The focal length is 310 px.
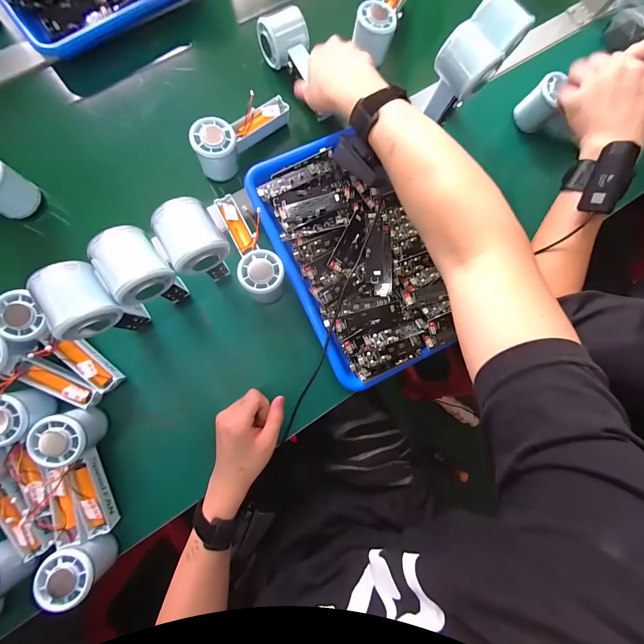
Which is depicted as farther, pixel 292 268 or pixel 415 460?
pixel 415 460

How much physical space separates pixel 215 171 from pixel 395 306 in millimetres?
315

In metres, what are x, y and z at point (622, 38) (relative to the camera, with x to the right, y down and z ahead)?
(0.512, -0.483, 0.526)

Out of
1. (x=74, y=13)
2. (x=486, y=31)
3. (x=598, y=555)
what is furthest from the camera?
(x=74, y=13)

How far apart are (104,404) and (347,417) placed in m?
0.359

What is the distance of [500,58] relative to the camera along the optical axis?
35.6cm

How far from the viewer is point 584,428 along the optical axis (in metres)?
0.171

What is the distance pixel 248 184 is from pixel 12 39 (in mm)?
442

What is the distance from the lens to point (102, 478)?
1.256 feet

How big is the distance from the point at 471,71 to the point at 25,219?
2.059 feet

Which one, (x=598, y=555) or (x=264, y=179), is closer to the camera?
(x=598, y=555)

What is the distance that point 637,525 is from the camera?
143 millimetres

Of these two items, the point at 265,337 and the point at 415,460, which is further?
the point at 415,460

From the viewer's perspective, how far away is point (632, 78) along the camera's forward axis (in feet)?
1.190

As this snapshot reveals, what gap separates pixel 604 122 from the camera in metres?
0.375

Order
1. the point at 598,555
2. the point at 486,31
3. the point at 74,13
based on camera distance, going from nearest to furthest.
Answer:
the point at 598,555 < the point at 486,31 < the point at 74,13

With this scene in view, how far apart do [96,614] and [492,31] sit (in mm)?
1077

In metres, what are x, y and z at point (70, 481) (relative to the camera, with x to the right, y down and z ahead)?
(-0.299, 0.189, 0.366)

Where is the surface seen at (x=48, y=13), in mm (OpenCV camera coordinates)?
(-380, -429, 429)

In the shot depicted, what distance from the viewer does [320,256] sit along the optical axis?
41.5 cm

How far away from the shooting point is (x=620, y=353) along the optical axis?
1.095 ft

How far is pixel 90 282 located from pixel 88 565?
1.020 feet

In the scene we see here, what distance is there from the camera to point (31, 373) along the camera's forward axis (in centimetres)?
36.6
